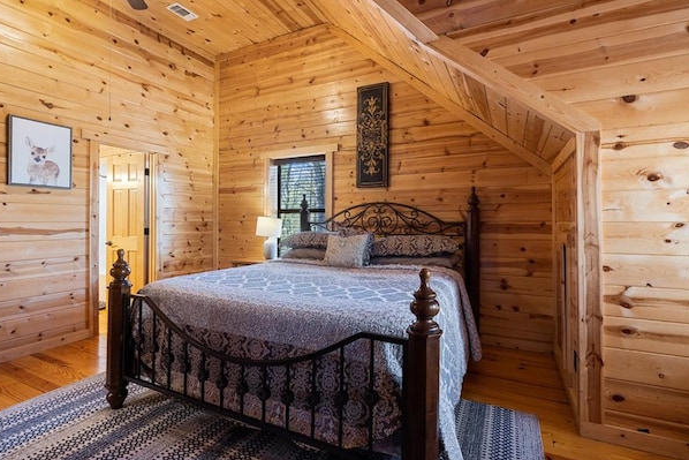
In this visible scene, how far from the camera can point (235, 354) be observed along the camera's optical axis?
1.79 metres

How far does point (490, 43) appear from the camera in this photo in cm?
177

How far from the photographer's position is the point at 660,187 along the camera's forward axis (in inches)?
66.3

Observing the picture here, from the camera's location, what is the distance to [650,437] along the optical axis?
1.74 meters

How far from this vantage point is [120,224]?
454 centimetres

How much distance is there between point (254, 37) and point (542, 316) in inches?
178

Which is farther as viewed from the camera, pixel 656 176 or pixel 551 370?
pixel 551 370

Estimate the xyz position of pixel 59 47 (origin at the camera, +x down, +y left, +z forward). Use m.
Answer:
(-1.69, 2.65, 3.36)

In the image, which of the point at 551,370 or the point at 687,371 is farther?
the point at 551,370

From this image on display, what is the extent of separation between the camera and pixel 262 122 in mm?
4602

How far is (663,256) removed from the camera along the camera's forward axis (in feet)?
5.53

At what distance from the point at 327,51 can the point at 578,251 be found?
11.4ft

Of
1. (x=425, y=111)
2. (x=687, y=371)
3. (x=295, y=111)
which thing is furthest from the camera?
(x=295, y=111)

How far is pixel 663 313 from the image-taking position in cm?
169

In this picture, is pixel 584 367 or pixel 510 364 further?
pixel 510 364

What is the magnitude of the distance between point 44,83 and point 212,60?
216cm

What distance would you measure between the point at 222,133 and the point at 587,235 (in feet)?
14.7

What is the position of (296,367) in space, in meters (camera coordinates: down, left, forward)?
(0.63, 0.22, 1.64)

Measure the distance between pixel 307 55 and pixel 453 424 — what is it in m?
4.15

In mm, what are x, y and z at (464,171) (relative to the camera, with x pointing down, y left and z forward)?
(-572, -1170, 3421)

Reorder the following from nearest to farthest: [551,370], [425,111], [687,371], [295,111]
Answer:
[687,371], [551,370], [425,111], [295,111]

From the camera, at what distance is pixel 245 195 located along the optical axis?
4716mm

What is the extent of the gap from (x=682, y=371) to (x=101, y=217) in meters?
6.41
